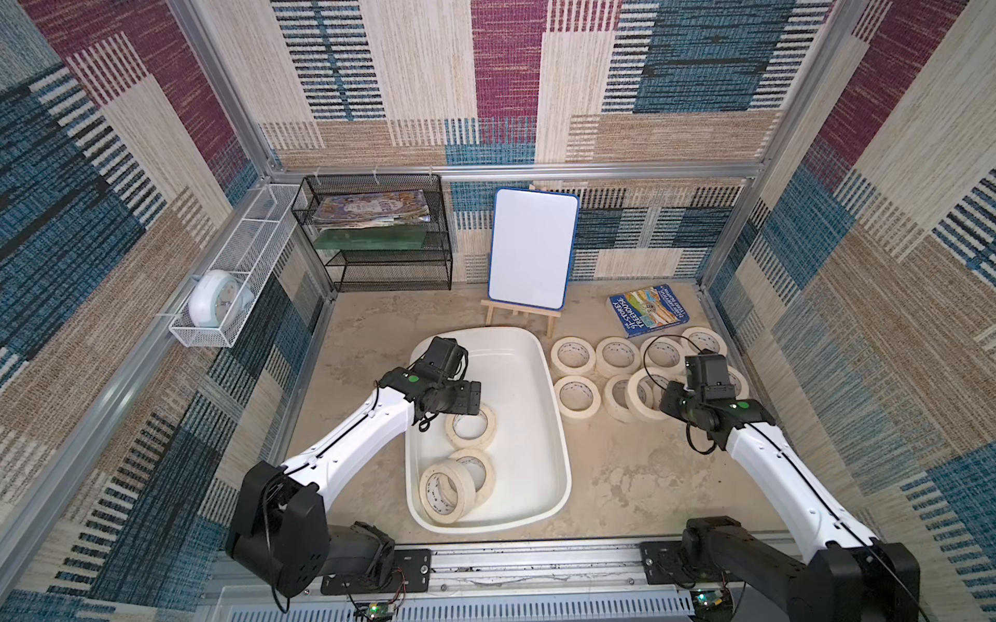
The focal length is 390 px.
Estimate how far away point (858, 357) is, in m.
0.743
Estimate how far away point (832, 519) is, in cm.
43.5
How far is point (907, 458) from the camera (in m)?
0.654
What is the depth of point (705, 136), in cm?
93.0
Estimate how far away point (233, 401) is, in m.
0.831
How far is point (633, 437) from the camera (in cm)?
92.2
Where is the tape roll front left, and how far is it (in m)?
(447, 495), 0.804 m
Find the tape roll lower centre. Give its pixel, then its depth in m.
(485, 493), 0.812 m
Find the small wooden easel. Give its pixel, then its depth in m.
(551, 315), 1.067 m
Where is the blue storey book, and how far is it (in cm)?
(641, 311), 113.3 cm
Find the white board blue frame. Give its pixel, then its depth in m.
(533, 234), 0.996 m
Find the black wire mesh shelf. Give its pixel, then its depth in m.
(377, 232), 1.062 m
